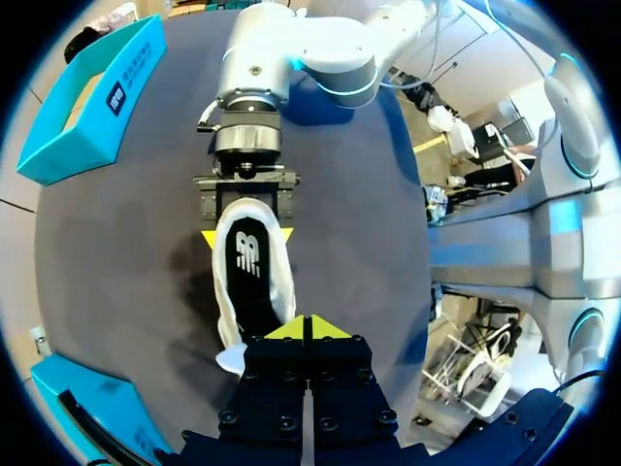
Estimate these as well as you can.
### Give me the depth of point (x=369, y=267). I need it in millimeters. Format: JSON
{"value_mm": 353}

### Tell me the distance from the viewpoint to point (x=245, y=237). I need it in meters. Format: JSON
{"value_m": 0.257}

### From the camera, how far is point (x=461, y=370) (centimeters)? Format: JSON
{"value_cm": 148.9}

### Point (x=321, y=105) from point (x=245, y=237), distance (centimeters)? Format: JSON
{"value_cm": 31.2}

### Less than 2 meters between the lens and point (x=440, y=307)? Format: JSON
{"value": true}

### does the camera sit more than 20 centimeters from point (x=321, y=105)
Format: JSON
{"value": true}

